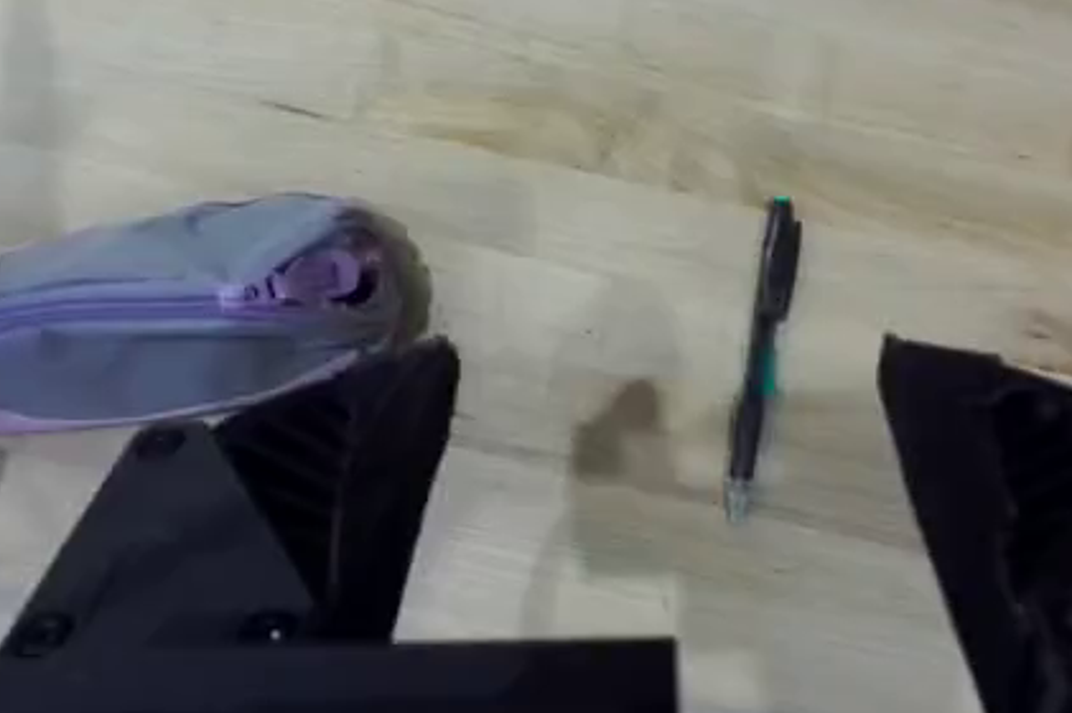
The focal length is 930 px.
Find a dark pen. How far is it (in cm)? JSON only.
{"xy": [757, 360], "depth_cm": 41.8}
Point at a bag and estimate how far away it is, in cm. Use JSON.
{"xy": [118, 322], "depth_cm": 33.5}
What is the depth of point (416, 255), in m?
0.430
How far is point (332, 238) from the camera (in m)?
0.356
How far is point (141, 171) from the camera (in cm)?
43.9
